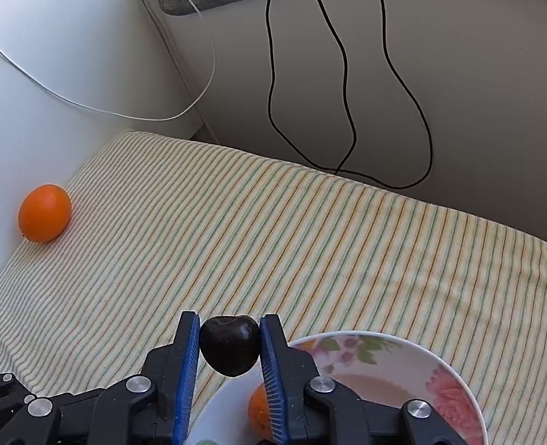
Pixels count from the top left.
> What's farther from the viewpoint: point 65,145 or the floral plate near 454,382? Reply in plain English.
Point 65,145 lies farther out.
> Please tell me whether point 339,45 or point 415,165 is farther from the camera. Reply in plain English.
I'd go with point 415,165.
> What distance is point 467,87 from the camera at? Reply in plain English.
Roughly 11.3 inches.
